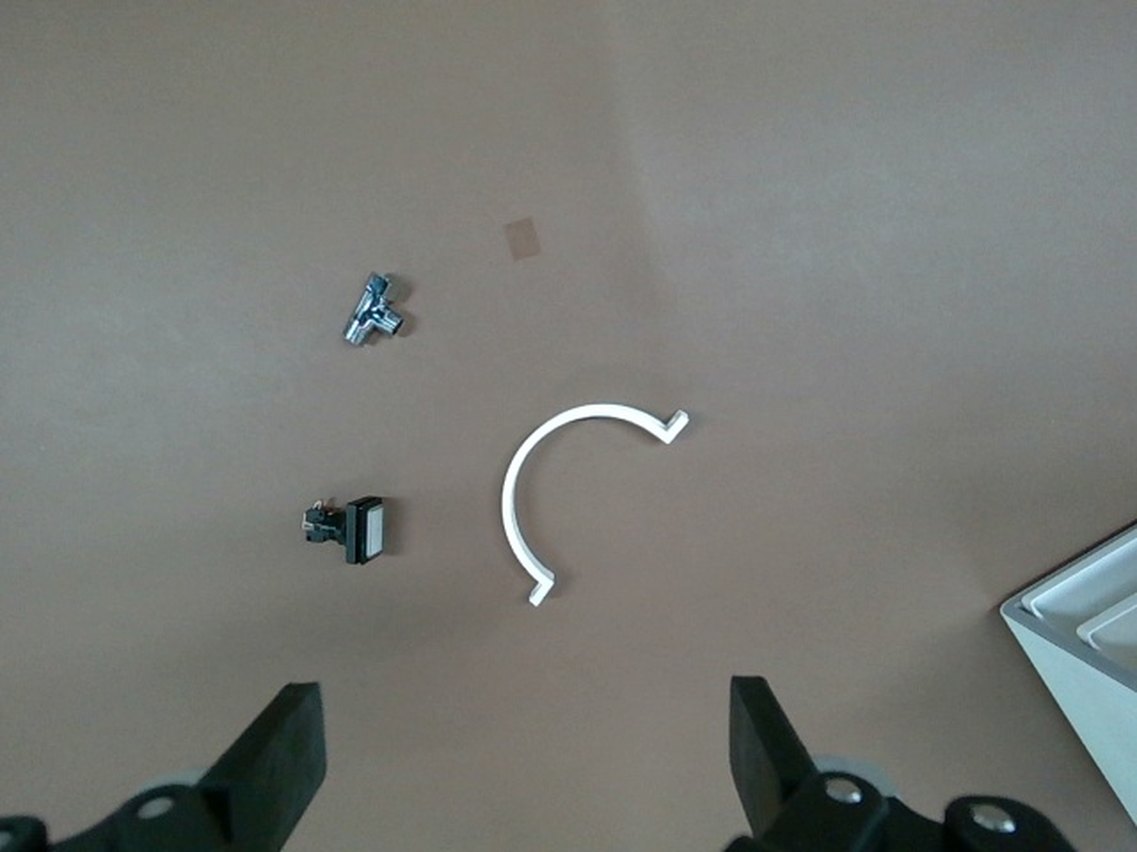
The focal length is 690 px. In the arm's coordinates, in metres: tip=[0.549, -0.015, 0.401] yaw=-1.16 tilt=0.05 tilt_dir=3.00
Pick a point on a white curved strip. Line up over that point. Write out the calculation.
White curved strip: at (606, 409)
Spot straight below the gripper: (576, 443)
Gap right in the image ≈ 0.025 m
Gap up in the image ≈ 0.028 m
Image right, in the arm's axes = (cos(yaw), sin(yaw)) = (cos(-1.16), sin(-1.16)) = (0.399, -0.917)
Image up, in the arm's axes = (-sin(yaw), cos(yaw)) = (0.917, 0.399)
Move = gap right · image right + gap up · image up = 0.025 · (0.399, -0.917) + 0.028 · (0.917, 0.399) = (0.036, -0.012) m
Target = tip + move = (0.549, -0.015) + (0.036, -0.012) = (0.585, -0.027) m
Distance to move = √(0.036² + (-0.012)²) = 0.038 m
Lined up before moving (within 0.02 m)? 0.038 ≥ 0.02, so no
